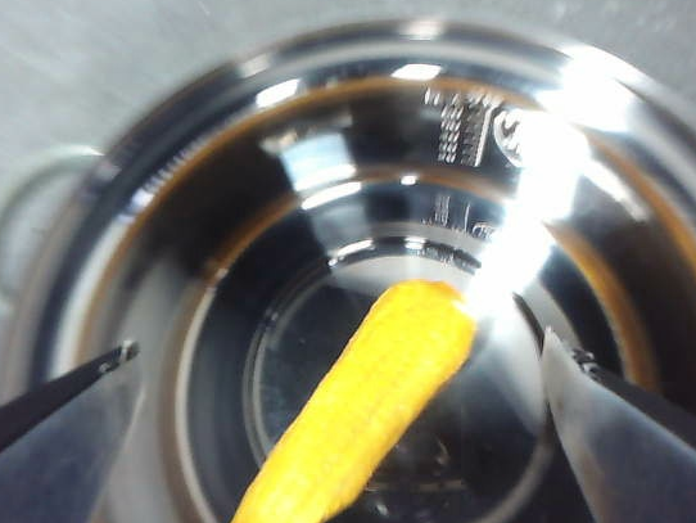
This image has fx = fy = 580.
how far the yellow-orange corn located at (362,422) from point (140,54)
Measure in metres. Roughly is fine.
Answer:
~0.30 metres
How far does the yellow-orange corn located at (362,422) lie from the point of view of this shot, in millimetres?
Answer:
Close to 207 millimetres.
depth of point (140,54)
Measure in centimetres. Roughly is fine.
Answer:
Looks like 39 centimetres.
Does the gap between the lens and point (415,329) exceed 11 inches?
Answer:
no
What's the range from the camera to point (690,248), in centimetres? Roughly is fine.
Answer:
19 centimetres or so.
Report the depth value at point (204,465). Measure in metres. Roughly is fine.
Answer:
0.24 metres.
